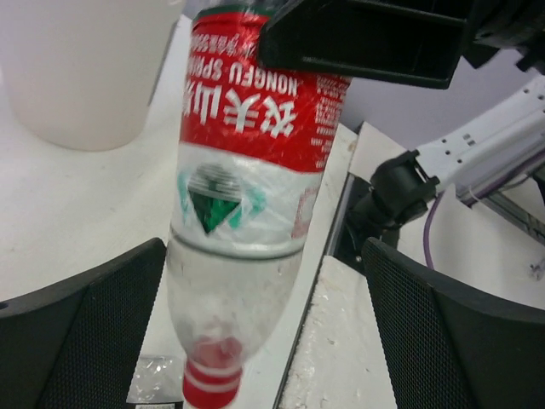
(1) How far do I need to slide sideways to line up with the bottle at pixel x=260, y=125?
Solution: For the bottle at pixel x=260, y=125: 0.2 centimeters right.
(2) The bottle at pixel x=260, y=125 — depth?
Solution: Close to 12.2 centimeters.
